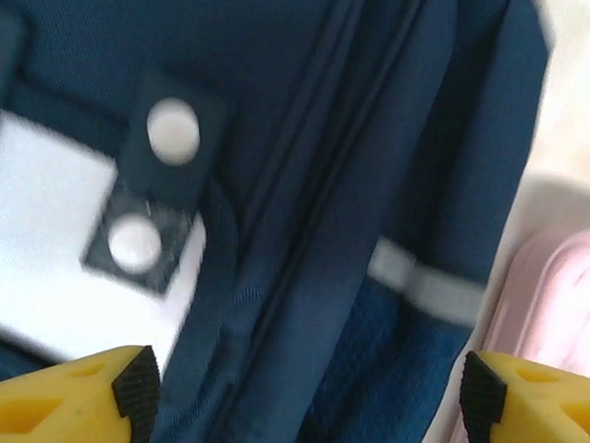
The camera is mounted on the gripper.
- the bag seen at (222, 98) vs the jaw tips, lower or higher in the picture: higher
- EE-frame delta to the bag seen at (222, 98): 2.4 cm left, 4.0 cm up, 5.9 cm forward
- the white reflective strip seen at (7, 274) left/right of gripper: left
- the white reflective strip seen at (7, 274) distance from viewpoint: 13.1 cm
